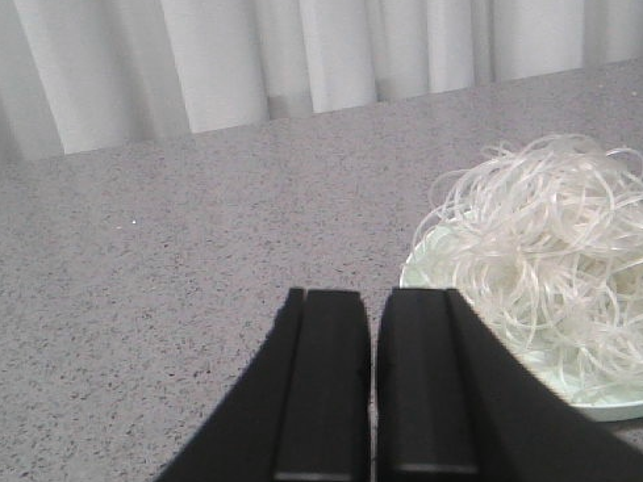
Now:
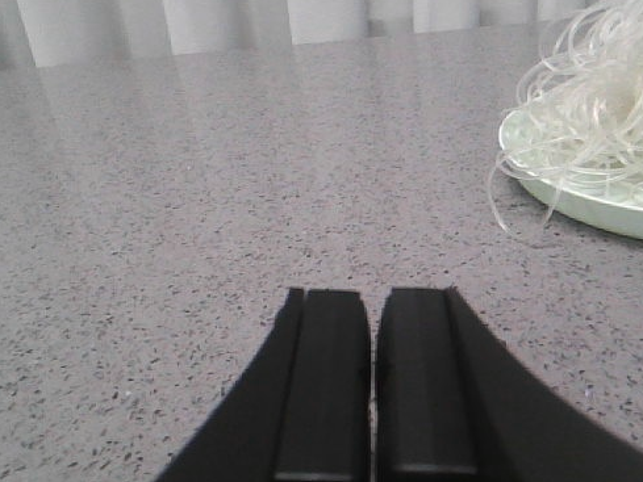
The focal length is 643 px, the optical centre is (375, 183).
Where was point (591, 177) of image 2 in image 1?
hidden
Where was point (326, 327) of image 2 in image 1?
on the gripper
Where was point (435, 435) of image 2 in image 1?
on the gripper
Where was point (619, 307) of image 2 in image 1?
out of view
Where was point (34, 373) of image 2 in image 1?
out of view
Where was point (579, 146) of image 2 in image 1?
hidden
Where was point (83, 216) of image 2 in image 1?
out of view
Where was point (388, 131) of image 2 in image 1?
[294, 266]
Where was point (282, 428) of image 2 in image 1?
on the gripper
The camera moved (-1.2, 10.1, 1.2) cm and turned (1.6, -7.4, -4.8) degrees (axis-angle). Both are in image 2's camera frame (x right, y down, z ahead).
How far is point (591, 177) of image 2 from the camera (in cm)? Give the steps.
Match in image 1: hidden, so can't triangulate
Estimated depth ~ 30.2 cm
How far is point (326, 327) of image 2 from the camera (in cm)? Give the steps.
Match in image 1: it moves with the camera, so can't triangulate
Estimated depth ~ 10.0 cm
